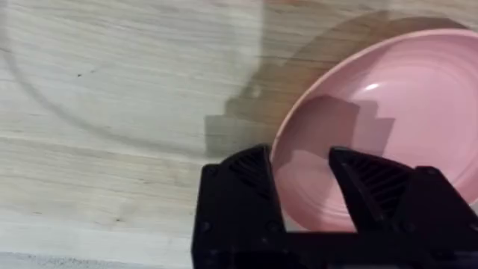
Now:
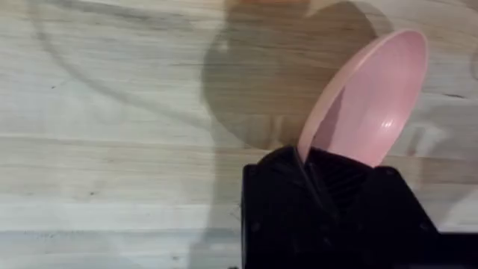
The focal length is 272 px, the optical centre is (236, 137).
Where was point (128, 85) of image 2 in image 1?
[187, 81]
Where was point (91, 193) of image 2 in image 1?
[117, 220]
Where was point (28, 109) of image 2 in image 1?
[41, 104]
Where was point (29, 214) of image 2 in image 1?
[36, 236]
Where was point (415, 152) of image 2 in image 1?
out of view
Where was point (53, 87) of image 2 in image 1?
[78, 75]
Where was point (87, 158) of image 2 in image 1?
[117, 175]
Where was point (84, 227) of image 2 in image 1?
[103, 257]
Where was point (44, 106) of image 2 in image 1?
[63, 102]
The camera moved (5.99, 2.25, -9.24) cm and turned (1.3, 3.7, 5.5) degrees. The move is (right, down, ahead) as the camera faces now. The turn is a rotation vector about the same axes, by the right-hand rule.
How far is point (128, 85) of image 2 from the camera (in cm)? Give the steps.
In image 1: (187, 81)
Lens distortion: small
With the camera's turn undone = (187, 81) rotated by (-1.3, -3.7, -5.5) degrees = (164, 92)
Disparity in x = 164 − 128 = 36 px
Pixels from centre = 164 − 236 = -72 px
Depth = (focal length × move right − pixels from centre × move ahead) ÷ disparity = (272 × 5.99 − (-72) × (-9.24)) ÷ 36 = (1629.28 − 665.28) ÷ 36 = 964 ÷ 36 = 26.8 cm
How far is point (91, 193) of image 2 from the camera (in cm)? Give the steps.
In image 1: (117, 220)
Lens distortion: small
With the camera's turn undone = (117, 220) rotated by (-1.3, -3.7, -5.5) degrees = (104, 242)
Disparity in y = 242 − 193 = 49 px
Pixels from centre = 242 − 137 = 105 px
Depth = (focal length × move down − pixels from centre × move ahead) ÷ disparity = (272 × 2.25 − 105 × (-9.24)) ÷ 49 = (612 − (-970.2)) ÷ 49 = 1582.2 ÷ 49 = 32.3 cm
